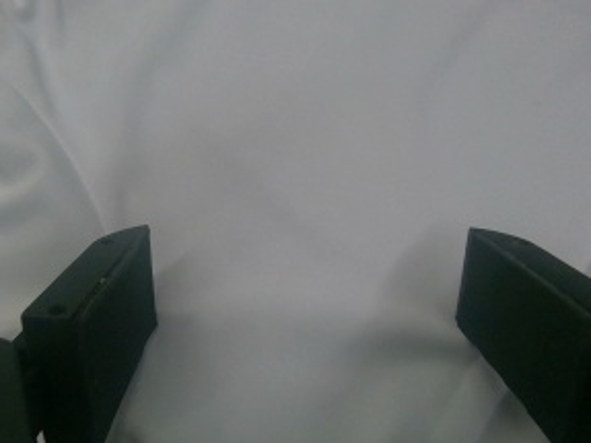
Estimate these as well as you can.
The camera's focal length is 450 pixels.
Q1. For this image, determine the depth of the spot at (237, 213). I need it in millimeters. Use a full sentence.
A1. The spot at (237, 213) appears at a camera distance of 116 mm.

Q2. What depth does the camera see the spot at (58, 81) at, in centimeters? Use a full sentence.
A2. Looking through the camera, the spot at (58, 81) is about 13.3 cm away.

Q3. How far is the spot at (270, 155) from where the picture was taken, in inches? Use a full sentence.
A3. Along the camera's viewing axis, the spot at (270, 155) is 4.9 in out.

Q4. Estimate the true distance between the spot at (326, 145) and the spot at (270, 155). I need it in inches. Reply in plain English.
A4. Straight-line distance, the spot at (326, 145) to the spot at (270, 155): 0.6 in.

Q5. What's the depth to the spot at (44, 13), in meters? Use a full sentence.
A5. The spot at (44, 13) lies at roughly 0.146 m from the camera.

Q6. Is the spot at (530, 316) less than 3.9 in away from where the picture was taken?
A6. yes

